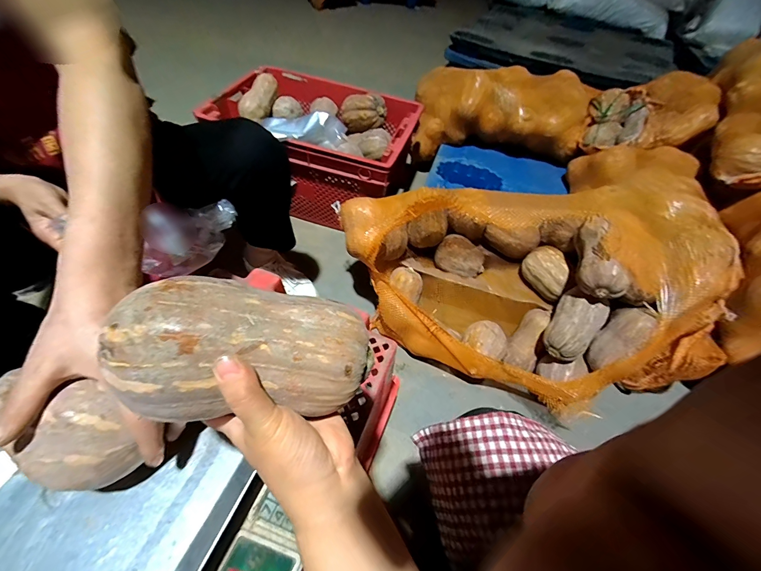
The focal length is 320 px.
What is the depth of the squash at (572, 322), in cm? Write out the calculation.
Edge pixels: (587, 300), (558, 360)
Physical size ≈ 14.7 cm
Size in pixels = √((587 - 558)² + (360 - 300)²) = 67 px
Distance from the camera = focal length × physical size / size in pixels = 320 × 14.7 / 67 = 70.2 cm
